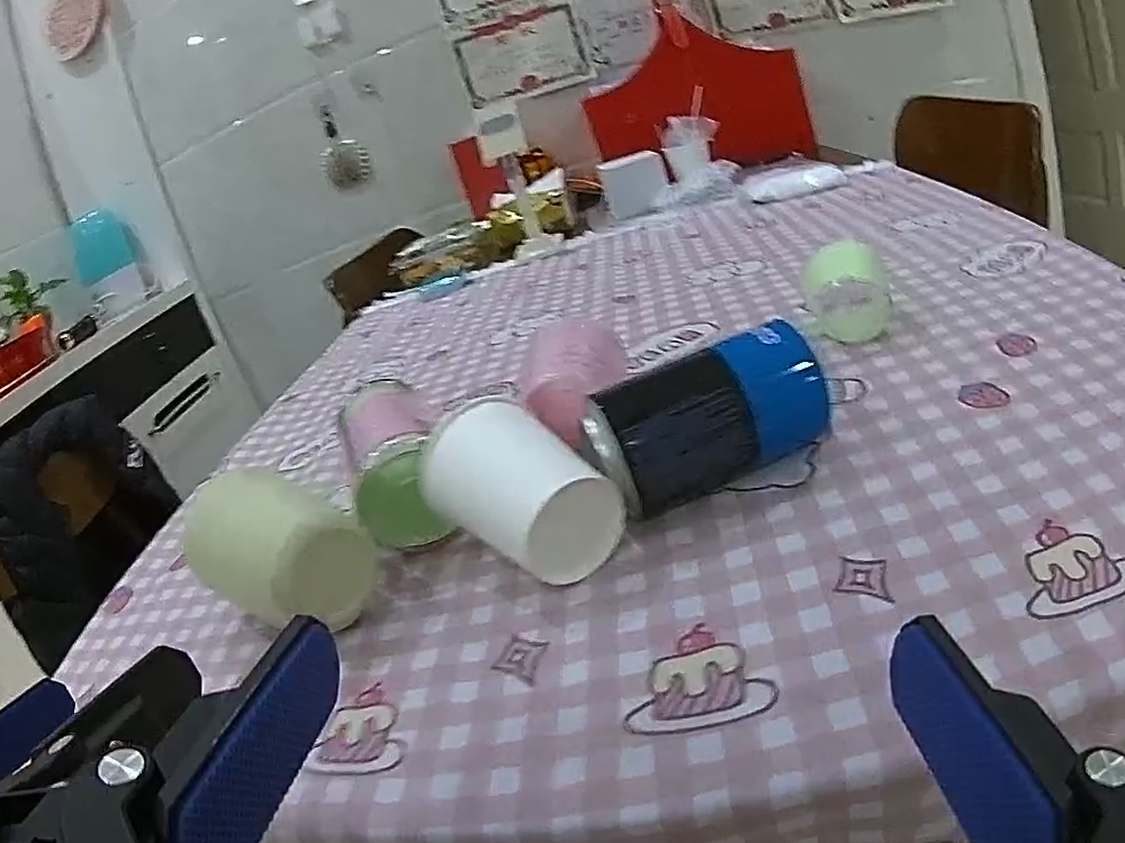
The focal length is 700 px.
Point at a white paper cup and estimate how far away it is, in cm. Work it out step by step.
Pixel: (500, 473)
Edge pixels: (487, 544), (557, 439)
Size in the image = sqrt((557 - 487)**2 + (544 - 439)**2) = 126 px
Physical size ~ 5.9 cm
Depth = focal length * physical size / size in the image = 700 * 5.9 / 126 = 32.8 cm
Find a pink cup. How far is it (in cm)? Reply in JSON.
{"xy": [574, 357], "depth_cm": 41.7}
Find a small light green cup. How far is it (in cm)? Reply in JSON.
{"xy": [843, 275], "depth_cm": 42.5}
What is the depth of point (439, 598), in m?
0.332
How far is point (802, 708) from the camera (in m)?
0.216
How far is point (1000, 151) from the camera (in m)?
0.785
